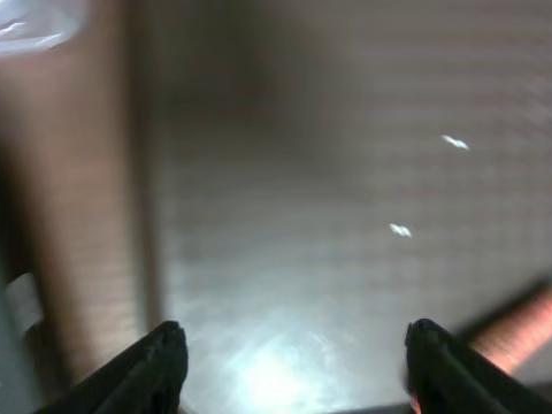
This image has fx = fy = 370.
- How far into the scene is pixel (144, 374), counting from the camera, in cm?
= 7
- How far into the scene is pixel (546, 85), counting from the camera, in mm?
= 221
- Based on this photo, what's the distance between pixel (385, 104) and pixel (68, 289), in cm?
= 20
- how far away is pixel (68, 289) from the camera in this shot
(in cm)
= 19
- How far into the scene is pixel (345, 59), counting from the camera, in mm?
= 205
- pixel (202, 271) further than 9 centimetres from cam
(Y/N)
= Y
